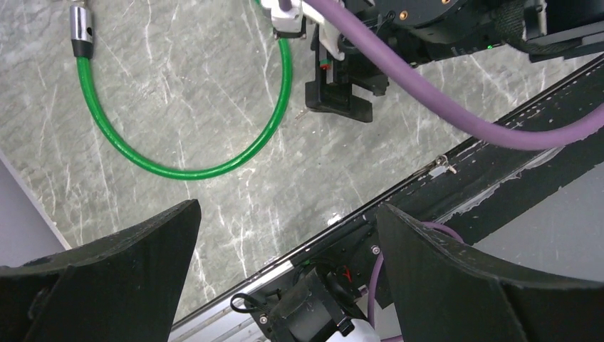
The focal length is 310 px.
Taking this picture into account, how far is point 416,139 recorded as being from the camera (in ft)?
1.34

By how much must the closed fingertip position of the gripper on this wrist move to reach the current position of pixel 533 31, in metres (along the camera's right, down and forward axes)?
(0.149, -0.104, 0.038)

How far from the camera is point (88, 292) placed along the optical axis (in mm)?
72

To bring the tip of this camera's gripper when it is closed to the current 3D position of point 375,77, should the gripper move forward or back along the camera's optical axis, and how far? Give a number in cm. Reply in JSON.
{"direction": "forward", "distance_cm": 13.5}

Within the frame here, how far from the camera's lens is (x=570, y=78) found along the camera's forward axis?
0.42 metres

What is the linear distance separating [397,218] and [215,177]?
320 millimetres

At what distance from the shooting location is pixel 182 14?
1.276ft

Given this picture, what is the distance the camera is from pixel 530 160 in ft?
1.36

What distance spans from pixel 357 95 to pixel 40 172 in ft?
1.36

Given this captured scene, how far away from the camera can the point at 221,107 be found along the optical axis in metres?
0.40

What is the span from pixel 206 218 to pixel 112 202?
0.13 meters

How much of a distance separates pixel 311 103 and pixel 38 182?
387 millimetres

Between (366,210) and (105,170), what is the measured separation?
34.9cm

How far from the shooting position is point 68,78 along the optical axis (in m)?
0.39

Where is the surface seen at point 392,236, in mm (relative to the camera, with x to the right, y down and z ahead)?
(38, 26, 128)

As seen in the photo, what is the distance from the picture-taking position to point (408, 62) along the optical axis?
0.25 meters

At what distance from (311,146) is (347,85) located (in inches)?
5.45

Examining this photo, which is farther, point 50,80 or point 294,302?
point 50,80

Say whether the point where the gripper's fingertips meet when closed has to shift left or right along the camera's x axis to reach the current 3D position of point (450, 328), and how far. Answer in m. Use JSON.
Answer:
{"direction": "right", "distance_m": 0.044}

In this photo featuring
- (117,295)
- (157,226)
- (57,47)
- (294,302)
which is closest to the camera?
(117,295)

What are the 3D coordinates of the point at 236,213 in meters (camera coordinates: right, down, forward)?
(-0.086, 0.054, 0.408)

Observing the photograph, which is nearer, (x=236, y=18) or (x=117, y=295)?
(x=117, y=295)

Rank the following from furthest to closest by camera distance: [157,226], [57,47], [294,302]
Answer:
[57,47] > [294,302] > [157,226]

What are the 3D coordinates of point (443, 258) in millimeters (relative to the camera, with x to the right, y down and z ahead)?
(39, 23, 83)

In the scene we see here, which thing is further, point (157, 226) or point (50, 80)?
point (50, 80)

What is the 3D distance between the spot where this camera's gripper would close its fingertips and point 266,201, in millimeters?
263

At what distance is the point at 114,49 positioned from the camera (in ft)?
1.28
